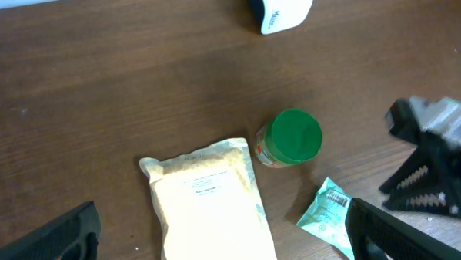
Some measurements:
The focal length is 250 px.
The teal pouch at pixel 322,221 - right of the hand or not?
Yes.

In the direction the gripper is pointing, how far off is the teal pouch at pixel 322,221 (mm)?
167 mm.

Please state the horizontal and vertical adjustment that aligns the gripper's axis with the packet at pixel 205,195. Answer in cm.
Left by 2.4 cm; down by 15.2 cm.

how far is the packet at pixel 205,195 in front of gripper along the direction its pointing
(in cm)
18.1 cm.

